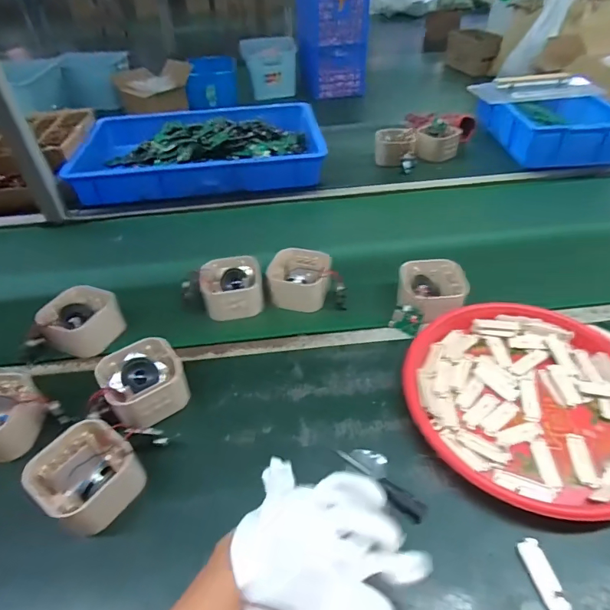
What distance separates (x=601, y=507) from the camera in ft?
1.448

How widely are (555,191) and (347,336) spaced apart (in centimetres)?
53.3

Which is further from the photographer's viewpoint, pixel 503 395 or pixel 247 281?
pixel 247 281

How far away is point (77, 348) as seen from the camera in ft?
1.997

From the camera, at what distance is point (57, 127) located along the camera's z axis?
1.013m

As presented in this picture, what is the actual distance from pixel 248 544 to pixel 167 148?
3.020 feet

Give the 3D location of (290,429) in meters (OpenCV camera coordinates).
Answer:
(-0.017, 0.153, 0.530)

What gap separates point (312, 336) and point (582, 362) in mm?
359

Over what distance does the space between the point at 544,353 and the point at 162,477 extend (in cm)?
50.5

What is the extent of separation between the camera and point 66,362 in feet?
1.986

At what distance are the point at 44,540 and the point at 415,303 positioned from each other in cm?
52.6

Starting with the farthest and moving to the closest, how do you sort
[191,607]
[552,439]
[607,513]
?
1. [552,439]
2. [607,513]
3. [191,607]

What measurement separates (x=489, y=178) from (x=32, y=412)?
89.0cm

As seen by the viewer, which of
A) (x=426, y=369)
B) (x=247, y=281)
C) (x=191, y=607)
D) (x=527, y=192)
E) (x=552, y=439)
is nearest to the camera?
(x=191, y=607)

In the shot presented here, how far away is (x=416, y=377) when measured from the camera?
21.36 inches

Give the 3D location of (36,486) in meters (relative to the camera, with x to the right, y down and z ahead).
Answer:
(-0.277, 0.187, 0.445)

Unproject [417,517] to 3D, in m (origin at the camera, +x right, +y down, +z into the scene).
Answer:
(0.115, 0.218, 0.442)

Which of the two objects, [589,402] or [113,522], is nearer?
[113,522]

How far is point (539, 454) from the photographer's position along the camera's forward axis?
1.584 feet

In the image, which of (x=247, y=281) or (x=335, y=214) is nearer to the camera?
(x=247, y=281)

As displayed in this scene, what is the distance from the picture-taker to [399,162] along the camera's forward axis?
98.5 cm

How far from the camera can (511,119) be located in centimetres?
100.8

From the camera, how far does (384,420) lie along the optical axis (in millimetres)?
527
